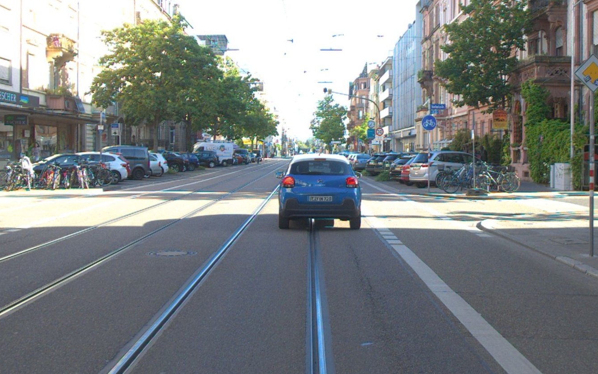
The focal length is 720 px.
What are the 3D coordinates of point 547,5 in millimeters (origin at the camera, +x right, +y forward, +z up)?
(12180, 34746, 8470)

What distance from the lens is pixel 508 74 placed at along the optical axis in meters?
41.0

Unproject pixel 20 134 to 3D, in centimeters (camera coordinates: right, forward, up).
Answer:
(-1648, 4354, 298)

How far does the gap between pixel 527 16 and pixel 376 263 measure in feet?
100

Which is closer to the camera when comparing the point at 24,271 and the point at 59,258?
the point at 24,271

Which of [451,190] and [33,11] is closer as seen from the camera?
[451,190]

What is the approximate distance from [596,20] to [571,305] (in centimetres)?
2815

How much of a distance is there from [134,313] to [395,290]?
2910mm

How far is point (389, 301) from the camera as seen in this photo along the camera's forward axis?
7517 mm

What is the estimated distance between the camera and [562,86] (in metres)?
33.9

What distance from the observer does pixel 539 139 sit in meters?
32.5

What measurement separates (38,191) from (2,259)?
1766cm

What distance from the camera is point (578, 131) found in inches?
1110

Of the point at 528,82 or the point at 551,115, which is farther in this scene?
the point at 551,115

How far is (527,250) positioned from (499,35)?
30083 mm

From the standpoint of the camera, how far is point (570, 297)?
309 inches

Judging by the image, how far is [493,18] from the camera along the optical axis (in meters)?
40.1

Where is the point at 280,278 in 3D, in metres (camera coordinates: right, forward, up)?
(-0.23, 8.97, -1.06)

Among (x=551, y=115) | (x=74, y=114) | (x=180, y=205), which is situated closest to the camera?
(x=180, y=205)

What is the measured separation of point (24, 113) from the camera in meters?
39.7

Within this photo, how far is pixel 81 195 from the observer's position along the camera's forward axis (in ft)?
84.1

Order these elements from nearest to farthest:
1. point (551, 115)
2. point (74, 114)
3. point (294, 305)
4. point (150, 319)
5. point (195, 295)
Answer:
point (150, 319) < point (294, 305) < point (195, 295) < point (551, 115) < point (74, 114)

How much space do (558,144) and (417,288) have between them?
23.9 metres
